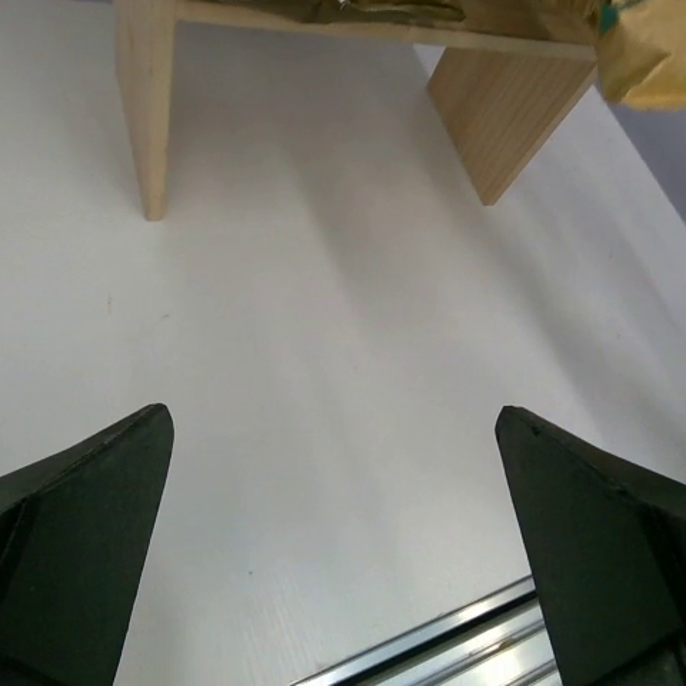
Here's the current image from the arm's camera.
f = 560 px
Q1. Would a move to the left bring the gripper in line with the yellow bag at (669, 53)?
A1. no

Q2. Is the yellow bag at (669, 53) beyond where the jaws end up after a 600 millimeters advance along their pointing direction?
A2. no

